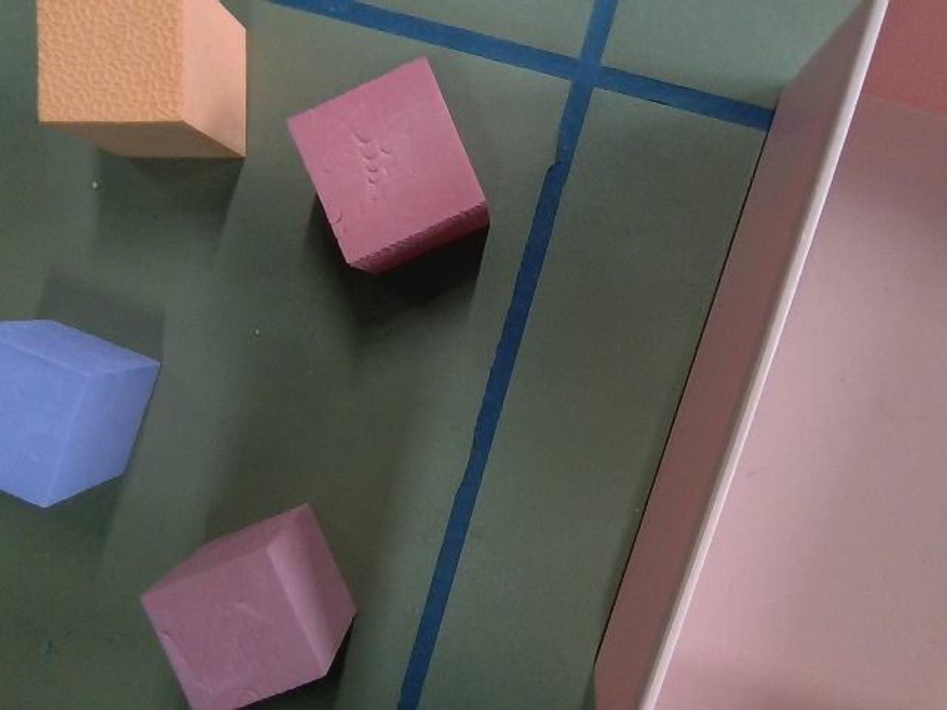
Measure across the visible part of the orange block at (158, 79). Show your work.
Real size: about 8.3 cm
Edge pixels: (39, 79), (244, 79)
Apparent size = 244 - 39 = 205 px
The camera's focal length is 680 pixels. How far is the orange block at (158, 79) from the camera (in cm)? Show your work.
Distance = focal length * real size / apparent size = 680 * 8.3 / 205 = 27.5 cm
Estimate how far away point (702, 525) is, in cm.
22.9
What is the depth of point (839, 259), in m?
0.315
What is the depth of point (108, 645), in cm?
34.7
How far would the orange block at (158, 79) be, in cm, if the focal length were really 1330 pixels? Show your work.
Distance = focal length * real size / apparent size = 1330 * 8.3 / 205 = 53.8 cm
